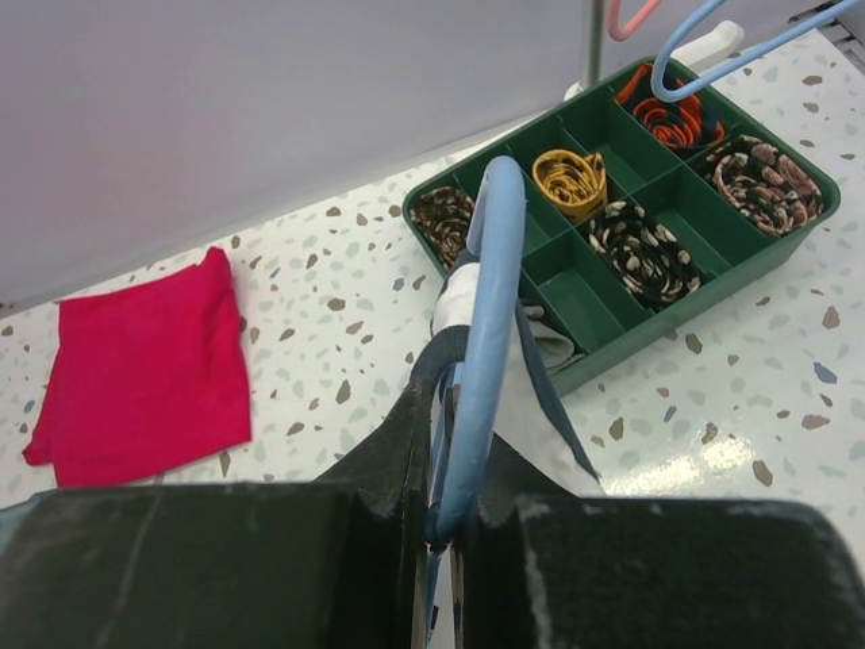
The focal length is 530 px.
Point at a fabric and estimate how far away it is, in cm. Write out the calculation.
Location: (683, 127)
Endpoints: (633, 75), (707, 146)
Size in pixels = √((707 − 633)² + (146 − 75)²) = 103 px
Physical size ≈ 10.3 cm
Depth = focal length × physical size / size in pixels = 530 × 10.3 / 103 = 53.0 cm
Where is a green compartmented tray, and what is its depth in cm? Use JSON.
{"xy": [587, 300], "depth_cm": 51.1}
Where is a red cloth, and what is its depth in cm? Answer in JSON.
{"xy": [149, 386], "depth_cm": 56.9}
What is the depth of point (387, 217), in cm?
61.3
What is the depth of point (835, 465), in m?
0.410
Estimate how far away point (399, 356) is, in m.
0.533
